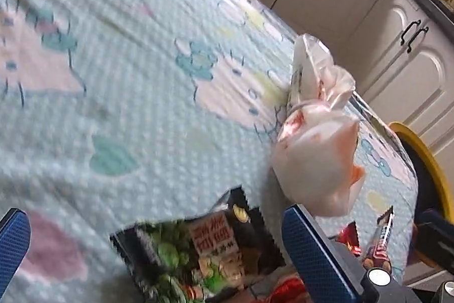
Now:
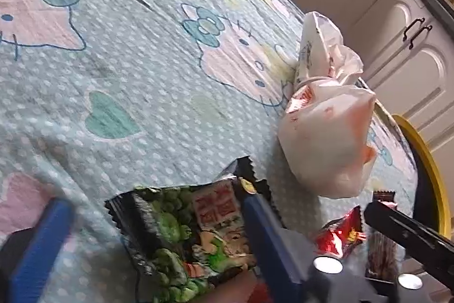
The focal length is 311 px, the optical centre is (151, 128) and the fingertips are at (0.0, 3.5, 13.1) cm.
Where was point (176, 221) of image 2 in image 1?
[175, 249]
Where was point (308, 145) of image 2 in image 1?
[299, 170]
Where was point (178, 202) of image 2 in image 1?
[176, 232]
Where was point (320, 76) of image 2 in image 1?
[311, 100]
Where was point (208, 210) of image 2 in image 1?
[204, 238]
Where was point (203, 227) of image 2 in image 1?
[200, 253]
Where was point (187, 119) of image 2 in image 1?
[183, 154]
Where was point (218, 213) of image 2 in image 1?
[213, 240]
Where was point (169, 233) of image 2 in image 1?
[169, 261]
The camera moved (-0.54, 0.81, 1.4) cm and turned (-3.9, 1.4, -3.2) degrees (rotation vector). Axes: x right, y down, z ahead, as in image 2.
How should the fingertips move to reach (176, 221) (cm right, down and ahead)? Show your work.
Same point in image 1: (175, 249)
Lens distortion: small
With the camera's turn undone = (175, 249) rotated by (3.9, -1.4, 3.2) degrees = (161, 226)
Disparity in x = 161 - 176 = -15 px
Pixels from centre = 161 - 151 = 10 px
Depth = (focal length · move right - pixels from centre · move ahead) / disparity = (311 · (-0.54) - 10 · 1.4) / (-15) = (-167.94 - 14) / (-15) = -181.94 / (-15) = 12.1 cm
Right of the camera = (x - centre x) · depth / focal length = (176 - 151) · 12.1 / 311 = 1.0 cm
Down from the camera = (y - centre y) · depth / focal length = (221 - 128) · 12.1 / 311 = 3.6 cm
From the fingertips = (right, down, depth) - fingertips = (1.0, 3.6, 12.1) - (0.0, 3.5, 13.1) = (1.0, 0.1, -1.0) cm
Is that point where the fingertips would close? yes
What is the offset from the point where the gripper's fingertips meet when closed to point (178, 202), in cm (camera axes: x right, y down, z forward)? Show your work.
Same point in image 1: (176, 232)
Lens distortion: small
With the camera's turn undone = (176, 232) rotated by (3.9, -1.4, 3.2) degrees = (163, 210)
Disparity in x = 163 - 178 = -15 px
Pixels from centre = 163 - 151 = 12 px
Depth = (focal length · move right - pixels from centre · move ahead) / disparity = (311 · (-0.54) - 12 · 1.4) / (-15) = (-167.94 - 16.8) / (-15) = -184.74 / (-15) = 12.3 cm
Right of the camera = (x - centre x) · depth / focal length = (178 - 151) · 12.3 / 311 = 1.1 cm
Down from the camera = (y - centre y) · depth / focal length = (202 - 128) · 12.3 / 311 = 2.9 cm
From the fingertips = (right, down, depth) - fingertips = (1.1, 2.9, 12.3) - (0.0, 3.5, 13.1) = (1.1, -0.6, -0.8) cm
Is that point where the fingertips would close? yes
